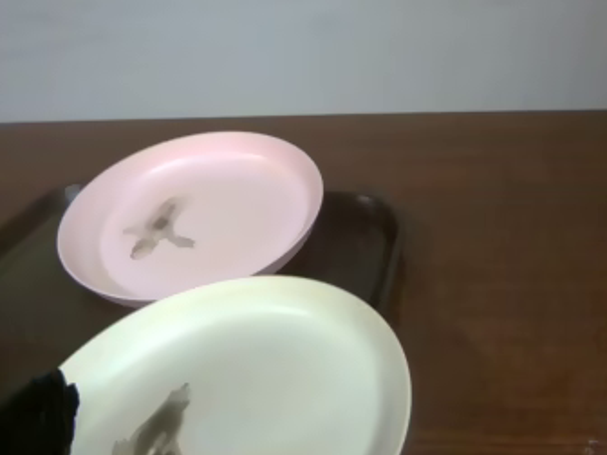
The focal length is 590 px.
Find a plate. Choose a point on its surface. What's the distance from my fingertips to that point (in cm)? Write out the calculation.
Where the fingertips would meet: at (347, 400), depth ≈ 9.5 cm
Plate: at (192, 217), depth ≈ 44.7 cm
Ahead = object depth − fingertip depth = 44.7 − 9.5 = 35.2 cm
Right of the fingertips ≈ -11.9 cm
Down from the fingertips ≈ -1.0 cm
Total distance = √(ahead² + right² + down²) = √(35.2² + (-11.9)² + (-1.0)²) = 37.2 cm
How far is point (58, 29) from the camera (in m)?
0.610
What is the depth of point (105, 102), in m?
0.646
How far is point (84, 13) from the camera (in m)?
0.599
